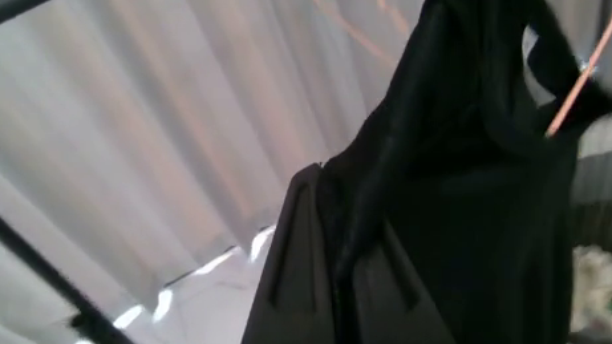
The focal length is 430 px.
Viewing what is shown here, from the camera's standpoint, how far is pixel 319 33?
127.5 cm

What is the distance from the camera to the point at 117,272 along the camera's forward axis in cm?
133.4

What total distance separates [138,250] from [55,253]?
25.0 centimetres

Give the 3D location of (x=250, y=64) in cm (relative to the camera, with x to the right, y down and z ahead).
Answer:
(-15.9, -30.4, 123.2)

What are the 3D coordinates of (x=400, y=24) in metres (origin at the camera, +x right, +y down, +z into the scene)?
(0.297, -0.466, 1.395)

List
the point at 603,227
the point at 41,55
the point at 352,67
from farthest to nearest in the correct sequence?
the point at 352,67 → the point at 603,227 → the point at 41,55

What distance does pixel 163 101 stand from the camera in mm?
1160

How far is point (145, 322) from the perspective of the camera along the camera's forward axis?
1469 millimetres

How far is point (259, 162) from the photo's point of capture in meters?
1.43

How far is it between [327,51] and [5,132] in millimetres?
883

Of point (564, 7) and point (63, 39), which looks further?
point (564, 7)

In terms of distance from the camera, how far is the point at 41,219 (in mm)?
1136

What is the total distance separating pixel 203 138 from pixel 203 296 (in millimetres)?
578

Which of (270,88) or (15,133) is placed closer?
(15,133)

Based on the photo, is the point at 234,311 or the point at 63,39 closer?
the point at 63,39

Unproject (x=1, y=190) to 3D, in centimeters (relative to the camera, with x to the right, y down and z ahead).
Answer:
(-77.2, 4.7, 105.4)

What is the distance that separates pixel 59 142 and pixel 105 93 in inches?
6.94

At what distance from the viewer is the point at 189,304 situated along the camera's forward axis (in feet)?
4.87

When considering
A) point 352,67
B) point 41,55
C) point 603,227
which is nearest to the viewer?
point 41,55

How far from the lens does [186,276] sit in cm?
153.6

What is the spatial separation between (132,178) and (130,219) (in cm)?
15.2

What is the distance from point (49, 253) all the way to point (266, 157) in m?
0.71

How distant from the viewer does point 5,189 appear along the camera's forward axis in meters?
1.06
